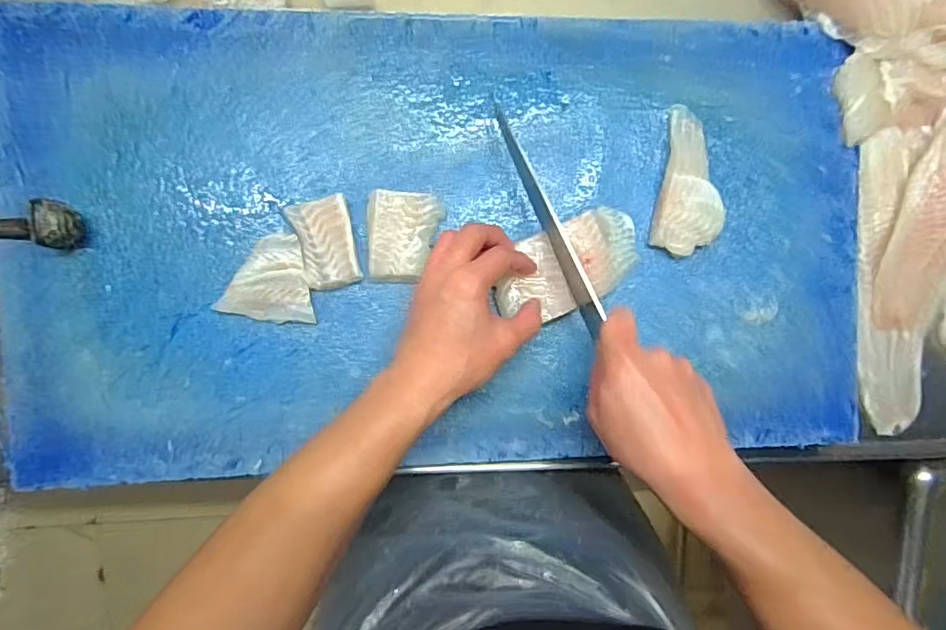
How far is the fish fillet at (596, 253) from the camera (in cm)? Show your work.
Opposite edges: (494, 300), (635, 235)
Actual span: about 13.0 cm
Span in pixels = sqrt((635 - 494)^2 + (300 - 235)^2) = 155 px
Focal length: about 540 px
Depth = focal length * actual span / span in pixels = 540 * 13.0 / 155 = 45.3 cm
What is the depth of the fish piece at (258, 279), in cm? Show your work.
Opposite edges: (212, 307), (313, 307)
Actual span: about 8.1 cm
Span in pixels = 313 - 212 = 101 px
Depth = focal length * actual span / span in pixels = 540 * 8.1 / 101 = 43.3 cm
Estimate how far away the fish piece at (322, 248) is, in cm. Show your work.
Opposite edges: (313, 201), (338, 288)
Actual span: about 7.3 cm
Span in pixels = sqrt((338 - 313)^2 + (288 - 201)^2) = 91 px
Depth = focal length * actual span / span in pixels = 540 * 7.3 / 91 = 43.3 cm
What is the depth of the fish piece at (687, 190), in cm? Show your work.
Opposite edges: (695, 115), (673, 257)
Actual span: about 12.2 cm
Span in pixels = sqrt((695 - 673)^2 + (257 - 115)^2) = 144 px
Depth = focal length * actual span / span in pixels = 540 * 12.2 / 144 = 45.8 cm
